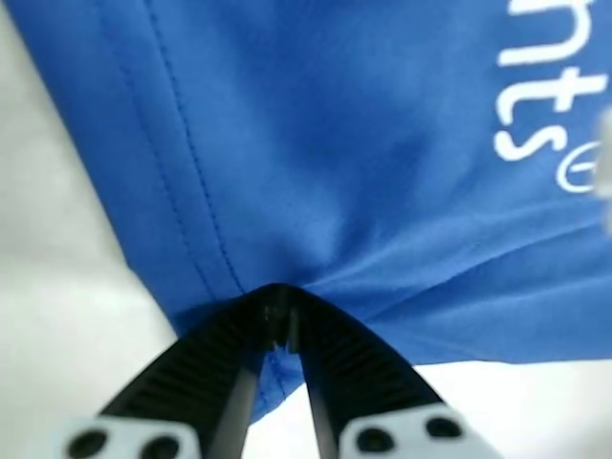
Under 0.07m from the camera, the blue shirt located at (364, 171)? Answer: No
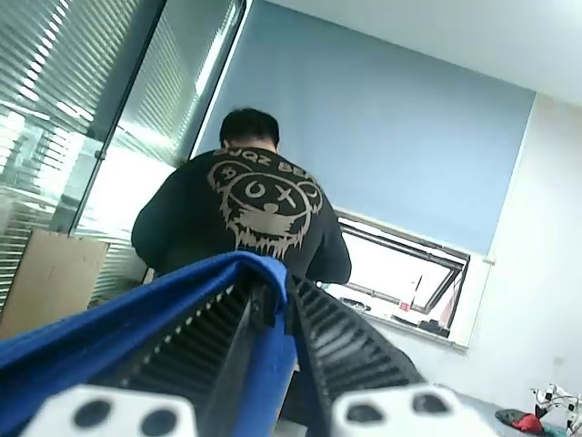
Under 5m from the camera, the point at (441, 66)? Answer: Yes
